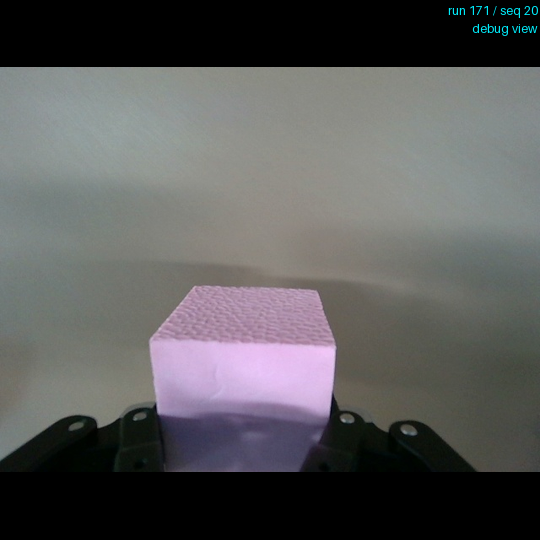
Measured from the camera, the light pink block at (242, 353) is 4 inches away.
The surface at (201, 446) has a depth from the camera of 4 inches.
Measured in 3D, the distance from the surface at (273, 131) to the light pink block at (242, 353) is 6 inches.
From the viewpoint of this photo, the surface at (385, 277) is 9 inches away.
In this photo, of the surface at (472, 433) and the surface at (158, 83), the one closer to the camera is the surface at (158, 83).
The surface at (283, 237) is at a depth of 9 inches.
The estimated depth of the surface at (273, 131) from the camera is 8 inches.
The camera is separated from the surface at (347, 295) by 9 inches.
